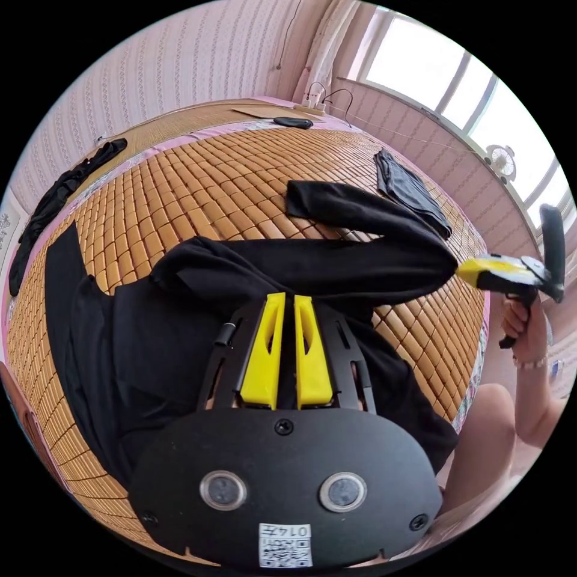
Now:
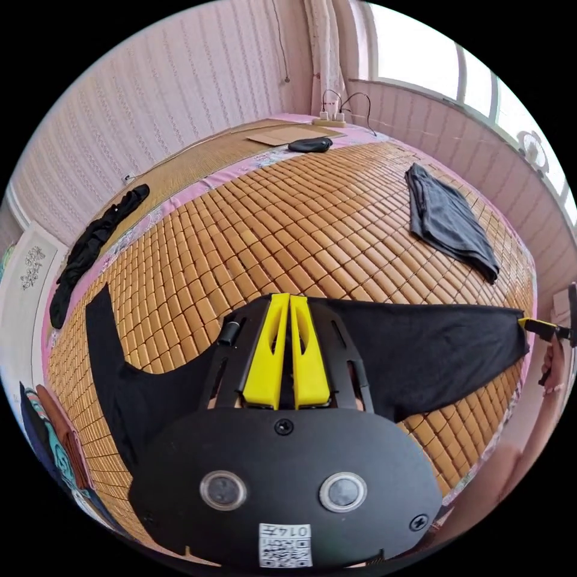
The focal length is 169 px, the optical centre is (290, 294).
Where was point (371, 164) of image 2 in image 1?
[346, 144]
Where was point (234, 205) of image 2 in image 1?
[225, 150]
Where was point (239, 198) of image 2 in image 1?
[230, 146]
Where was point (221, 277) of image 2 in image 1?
[216, 194]
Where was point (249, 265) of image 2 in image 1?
[244, 187]
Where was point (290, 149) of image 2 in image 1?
[275, 122]
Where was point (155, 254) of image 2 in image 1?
[137, 184]
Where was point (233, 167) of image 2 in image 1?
[220, 127]
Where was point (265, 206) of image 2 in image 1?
[256, 153]
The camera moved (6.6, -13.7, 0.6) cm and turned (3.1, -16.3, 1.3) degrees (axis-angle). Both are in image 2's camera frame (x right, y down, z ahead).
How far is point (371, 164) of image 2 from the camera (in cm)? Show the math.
Same point in image 1: (346, 144)
Lens distortion: too large to triangulate
Estimated depth ≈ 45.8 cm
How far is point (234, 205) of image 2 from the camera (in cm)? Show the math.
Same point in image 1: (225, 150)
Lens distortion: too large to triangulate
Estimated depth ≈ 39.2 cm
